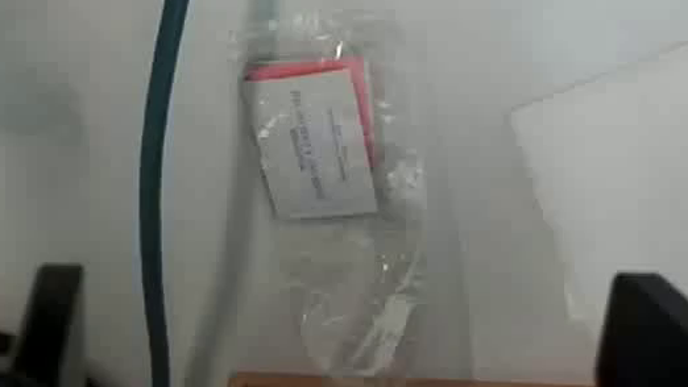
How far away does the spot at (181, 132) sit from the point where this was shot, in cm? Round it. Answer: 40cm
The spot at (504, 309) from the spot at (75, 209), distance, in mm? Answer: 190mm
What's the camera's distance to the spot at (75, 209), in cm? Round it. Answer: 42cm
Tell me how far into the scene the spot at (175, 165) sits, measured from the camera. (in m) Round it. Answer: 0.40m
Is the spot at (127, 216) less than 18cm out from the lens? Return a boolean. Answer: false
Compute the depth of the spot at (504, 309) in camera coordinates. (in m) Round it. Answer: 0.43m
